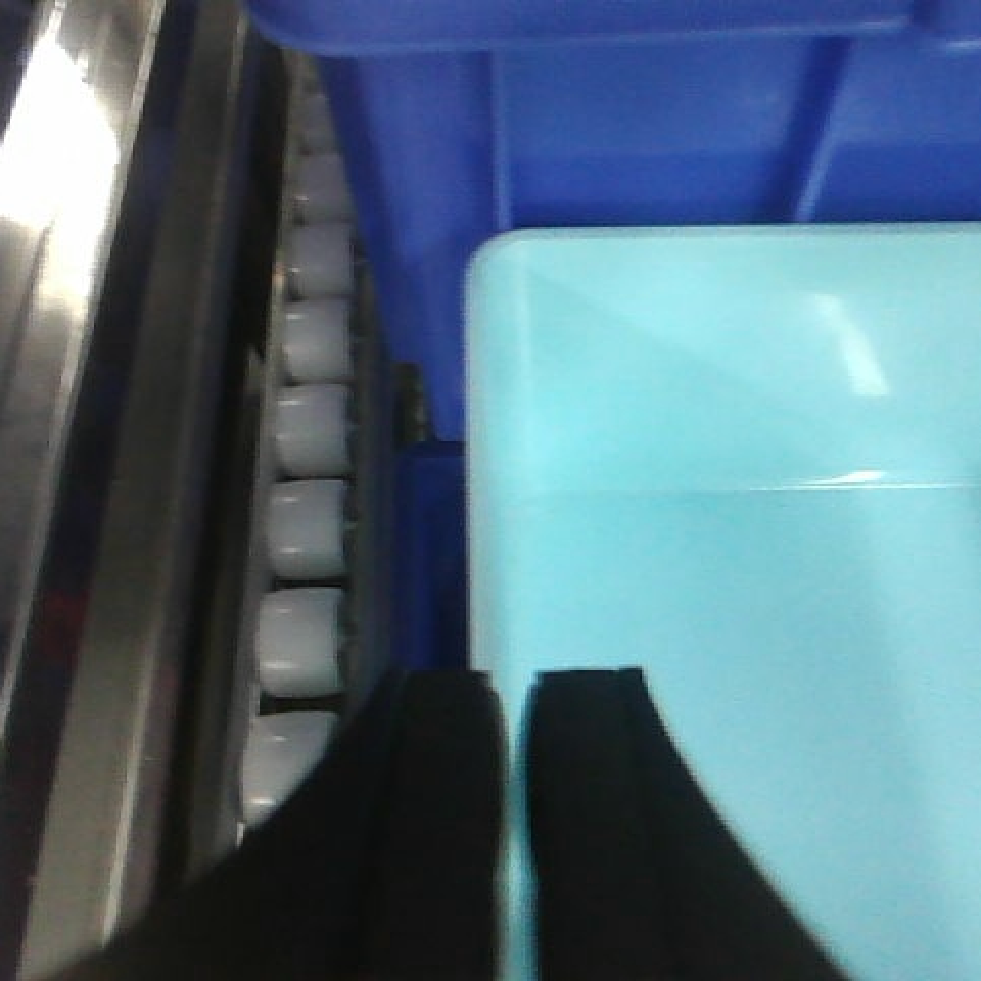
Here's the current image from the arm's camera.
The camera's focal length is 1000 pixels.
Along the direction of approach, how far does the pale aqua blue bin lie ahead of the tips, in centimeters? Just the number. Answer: 18.9
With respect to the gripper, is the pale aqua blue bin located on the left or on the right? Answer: right
